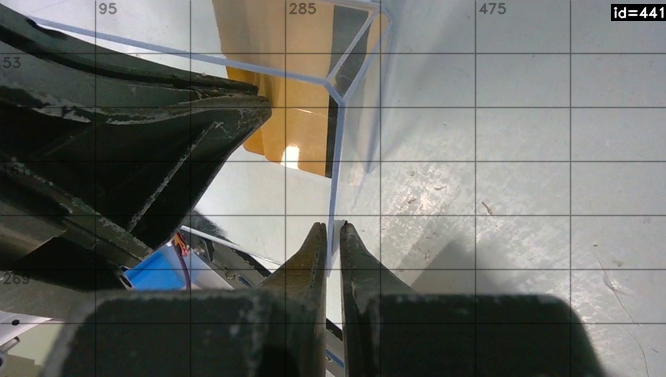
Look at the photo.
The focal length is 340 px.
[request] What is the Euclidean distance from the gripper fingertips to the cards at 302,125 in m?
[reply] Approx. 0.052m
